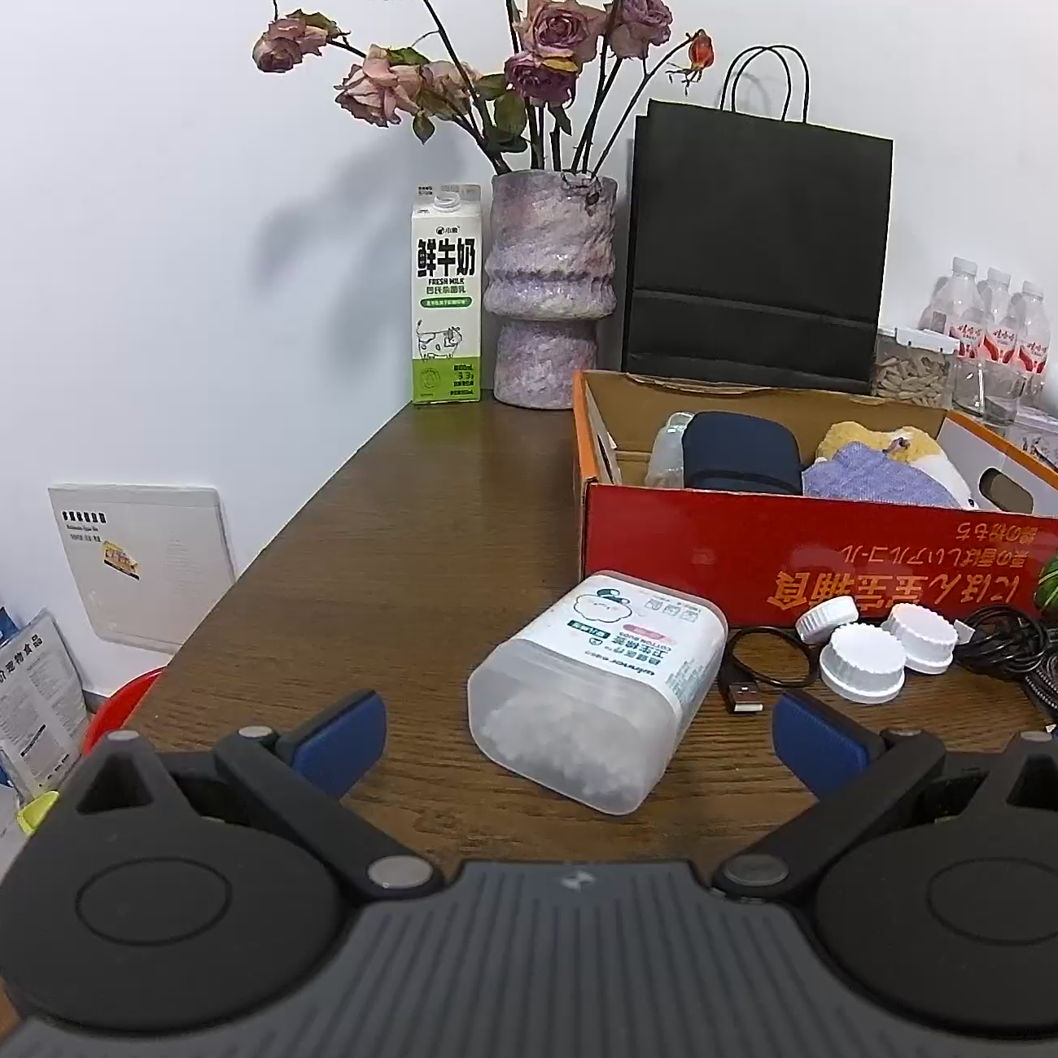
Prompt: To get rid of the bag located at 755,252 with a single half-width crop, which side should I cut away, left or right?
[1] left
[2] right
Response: [2]

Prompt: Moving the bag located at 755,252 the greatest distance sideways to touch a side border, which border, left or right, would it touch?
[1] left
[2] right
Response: [1]

